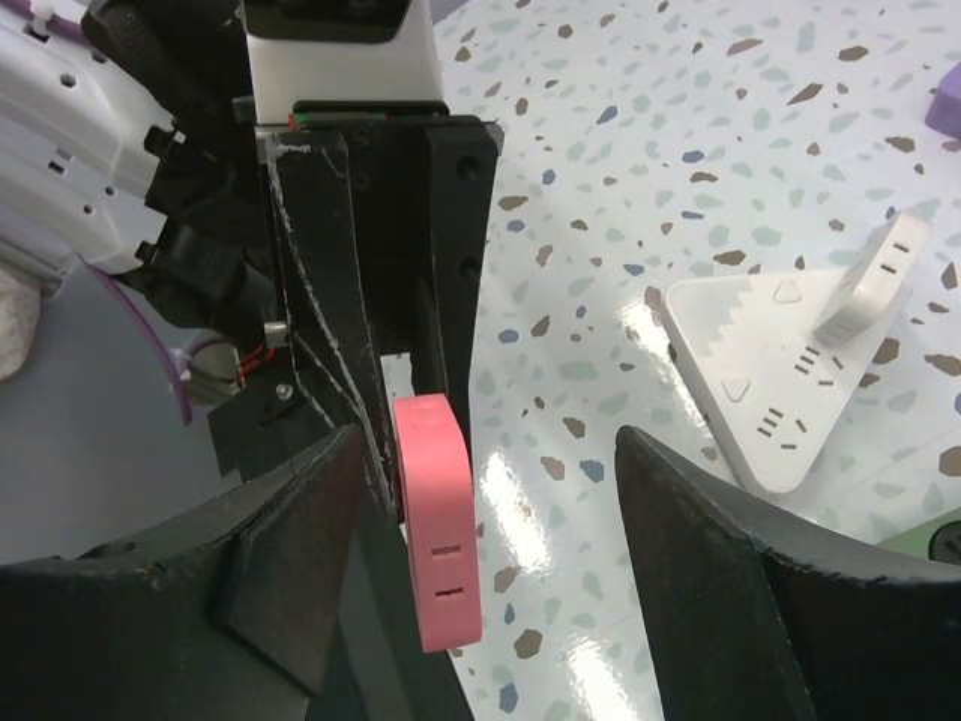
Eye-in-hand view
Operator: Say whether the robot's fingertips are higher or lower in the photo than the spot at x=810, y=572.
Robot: Higher
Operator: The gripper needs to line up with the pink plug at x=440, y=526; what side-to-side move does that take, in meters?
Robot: Left: 0.011 meters
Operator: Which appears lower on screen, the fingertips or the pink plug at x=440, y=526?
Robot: The pink plug at x=440, y=526
